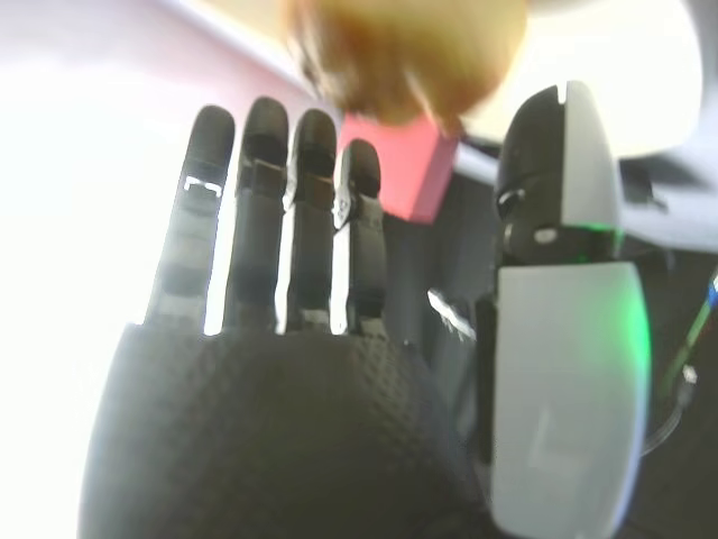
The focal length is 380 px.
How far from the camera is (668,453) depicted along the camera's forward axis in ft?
2.96
